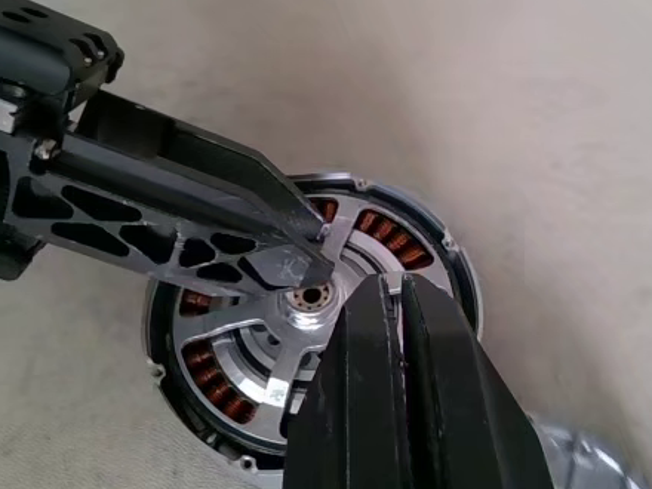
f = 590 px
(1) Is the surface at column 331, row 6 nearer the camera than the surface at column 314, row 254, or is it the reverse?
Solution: The surface at column 314, row 254.
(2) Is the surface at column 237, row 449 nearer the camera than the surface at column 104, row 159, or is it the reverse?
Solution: The surface at column 104, row 159.
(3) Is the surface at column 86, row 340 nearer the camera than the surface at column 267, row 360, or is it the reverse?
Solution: The surface at column 267, row 360.
